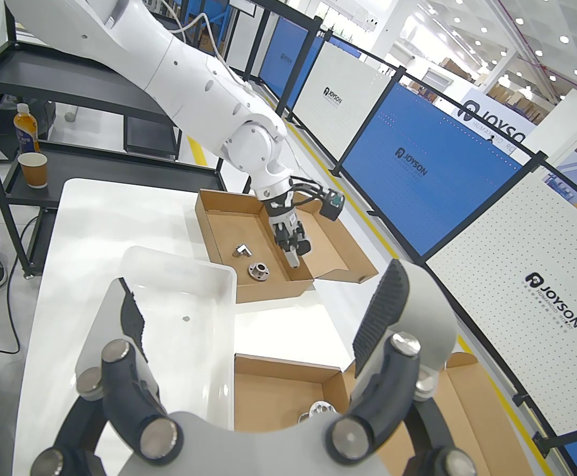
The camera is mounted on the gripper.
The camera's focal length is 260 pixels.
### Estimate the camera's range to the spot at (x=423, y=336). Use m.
about 0.079 m

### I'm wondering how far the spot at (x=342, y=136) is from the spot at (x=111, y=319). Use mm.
about 2560 mm

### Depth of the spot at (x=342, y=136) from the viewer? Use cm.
about 239.1 cm

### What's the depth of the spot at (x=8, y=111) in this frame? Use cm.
about 121.5 cm

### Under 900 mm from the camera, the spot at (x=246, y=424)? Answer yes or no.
yes

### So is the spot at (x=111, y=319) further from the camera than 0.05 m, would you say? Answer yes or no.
yes

